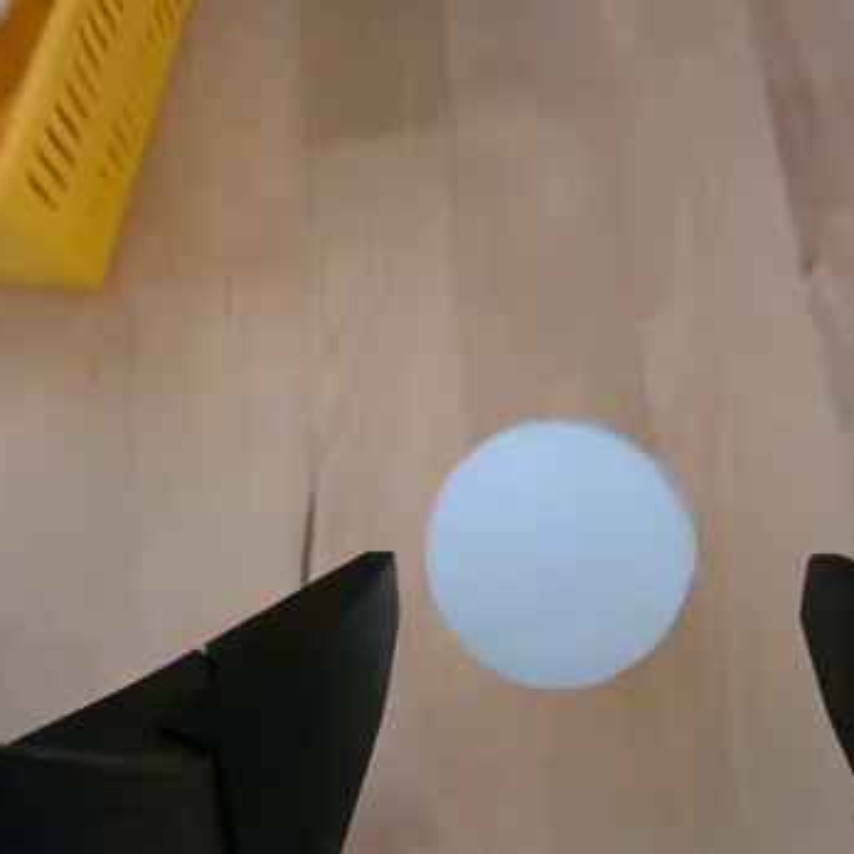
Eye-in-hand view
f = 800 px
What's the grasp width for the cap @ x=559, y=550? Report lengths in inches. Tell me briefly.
The breadth of the cap @ x=559, y=550 is about 1.7 in.
